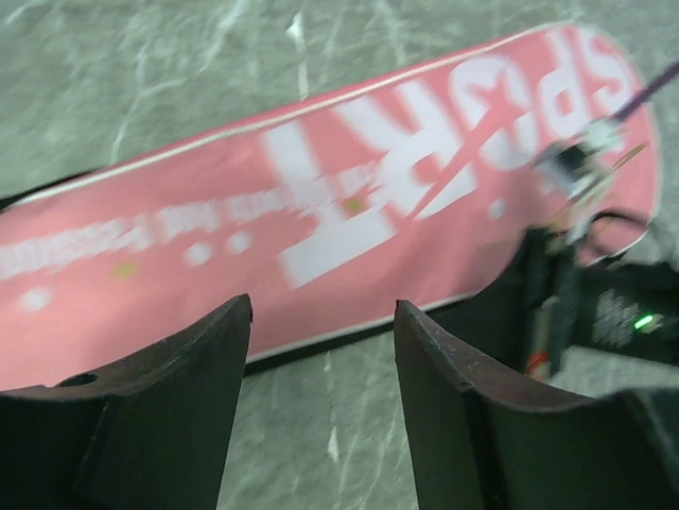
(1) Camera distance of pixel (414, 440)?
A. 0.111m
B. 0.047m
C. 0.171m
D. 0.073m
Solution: A.
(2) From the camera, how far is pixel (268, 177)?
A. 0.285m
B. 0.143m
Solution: A.
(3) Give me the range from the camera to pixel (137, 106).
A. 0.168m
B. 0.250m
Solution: B.
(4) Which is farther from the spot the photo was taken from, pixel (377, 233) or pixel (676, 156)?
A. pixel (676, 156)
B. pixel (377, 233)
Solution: A.
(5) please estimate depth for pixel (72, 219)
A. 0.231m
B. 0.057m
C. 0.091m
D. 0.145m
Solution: A.
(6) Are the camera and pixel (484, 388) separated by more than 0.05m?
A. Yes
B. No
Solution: A.
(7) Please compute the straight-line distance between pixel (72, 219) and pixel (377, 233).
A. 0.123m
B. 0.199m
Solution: B.
